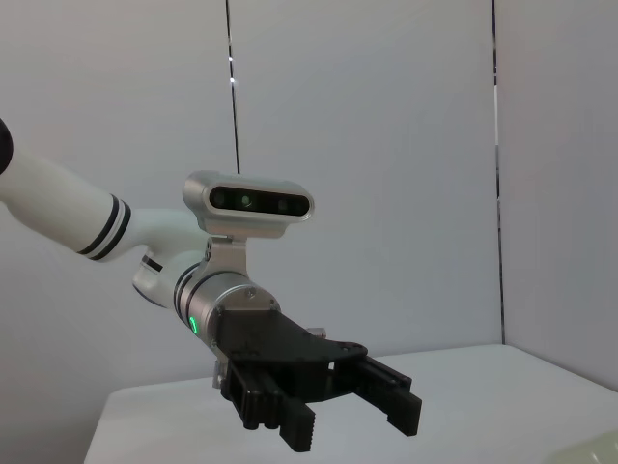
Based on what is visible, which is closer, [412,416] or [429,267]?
[412,416]

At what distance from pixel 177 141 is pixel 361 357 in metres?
0.549

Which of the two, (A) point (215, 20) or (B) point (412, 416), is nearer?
(B) point (412, 416)

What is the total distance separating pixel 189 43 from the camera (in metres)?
0.791

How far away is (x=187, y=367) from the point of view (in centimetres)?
84.6

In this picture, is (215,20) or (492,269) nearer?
(215,20)

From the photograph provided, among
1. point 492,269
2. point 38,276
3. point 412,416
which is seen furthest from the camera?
point 492,269

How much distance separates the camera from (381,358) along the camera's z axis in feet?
2.918

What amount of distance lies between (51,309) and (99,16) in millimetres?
393

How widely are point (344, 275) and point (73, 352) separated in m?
0.393

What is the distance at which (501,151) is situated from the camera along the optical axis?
2.934 feet

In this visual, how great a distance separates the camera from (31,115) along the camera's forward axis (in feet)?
2.496

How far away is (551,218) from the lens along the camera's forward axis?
31.60 inches

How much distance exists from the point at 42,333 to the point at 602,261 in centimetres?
72.9

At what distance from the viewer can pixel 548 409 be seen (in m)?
0.661

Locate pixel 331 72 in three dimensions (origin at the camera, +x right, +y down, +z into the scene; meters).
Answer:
(0.023, -0.229, 0.836)

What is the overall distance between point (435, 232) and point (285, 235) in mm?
234

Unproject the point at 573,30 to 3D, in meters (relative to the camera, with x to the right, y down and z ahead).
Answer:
(0.320, -0.252, 0.733)

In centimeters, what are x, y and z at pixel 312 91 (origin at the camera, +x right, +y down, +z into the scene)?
(-0.5, -20.2, 83.3)

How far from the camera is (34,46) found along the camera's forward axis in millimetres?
751

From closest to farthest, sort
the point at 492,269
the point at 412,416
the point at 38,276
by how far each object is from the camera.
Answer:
the point at 412,416
the point at 38,276
the point at 492,269

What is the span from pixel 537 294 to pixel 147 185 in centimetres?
57.5

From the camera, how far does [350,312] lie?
88.4 centimetres
